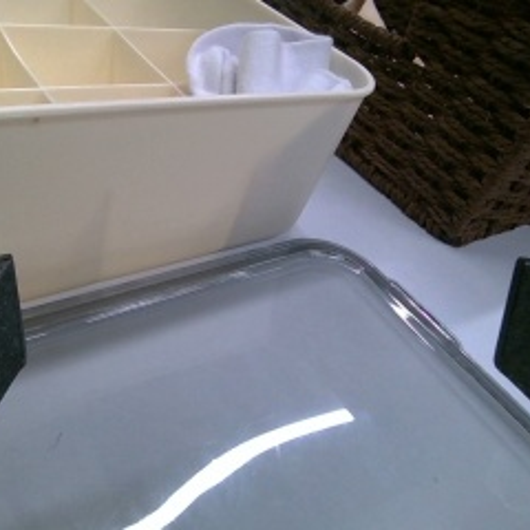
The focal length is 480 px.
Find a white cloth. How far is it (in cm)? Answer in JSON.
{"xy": [246, 58], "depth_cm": 18.6}
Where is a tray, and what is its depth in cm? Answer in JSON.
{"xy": [246, 391], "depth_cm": 16.4}
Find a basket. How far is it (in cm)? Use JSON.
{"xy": [513, 126], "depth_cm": 21.5}
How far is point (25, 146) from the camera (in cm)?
12.3
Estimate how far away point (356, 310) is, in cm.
20.4
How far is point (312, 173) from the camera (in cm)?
20.2
